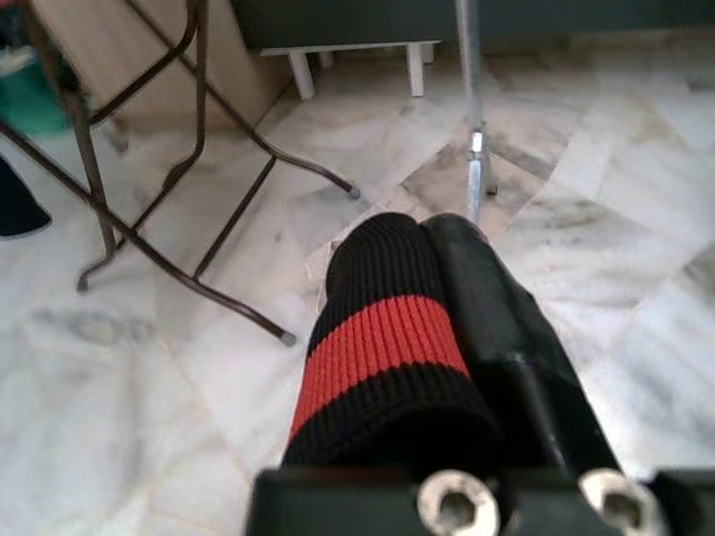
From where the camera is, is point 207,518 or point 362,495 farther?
point 207,518

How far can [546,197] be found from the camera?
3.417 ft

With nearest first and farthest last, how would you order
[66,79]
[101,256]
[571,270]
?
[66,79] → [571,270] → [101,256]

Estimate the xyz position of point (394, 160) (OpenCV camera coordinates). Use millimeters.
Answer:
(102, -272, 1240)

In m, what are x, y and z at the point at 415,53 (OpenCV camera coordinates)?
(0.169, -0.609, 1.328)

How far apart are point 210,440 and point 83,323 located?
0.477 meters

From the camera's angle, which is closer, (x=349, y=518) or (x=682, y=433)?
(x=349, y=518)

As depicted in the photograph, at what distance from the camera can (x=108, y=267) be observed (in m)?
1.151

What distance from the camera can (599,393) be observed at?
0.729 metres

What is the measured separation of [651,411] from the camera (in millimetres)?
696

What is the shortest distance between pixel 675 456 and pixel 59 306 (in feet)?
4.192

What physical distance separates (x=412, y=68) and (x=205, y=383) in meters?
1.067

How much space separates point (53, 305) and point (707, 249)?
1.449 meters

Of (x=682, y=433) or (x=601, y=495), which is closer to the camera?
(x=601, y=495)

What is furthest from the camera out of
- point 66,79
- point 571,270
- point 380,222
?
point 571,270

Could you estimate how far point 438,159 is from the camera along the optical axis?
1.209 meters

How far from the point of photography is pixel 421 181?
1.155 metres

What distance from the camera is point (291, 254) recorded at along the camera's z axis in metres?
1.053

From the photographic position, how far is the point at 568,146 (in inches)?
45.40

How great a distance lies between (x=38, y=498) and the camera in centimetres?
77.6

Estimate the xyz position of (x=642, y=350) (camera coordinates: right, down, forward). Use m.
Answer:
(0.488, 0.157, 0.764)

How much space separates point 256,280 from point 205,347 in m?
0.184

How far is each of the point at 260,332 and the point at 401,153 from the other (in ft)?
2.106
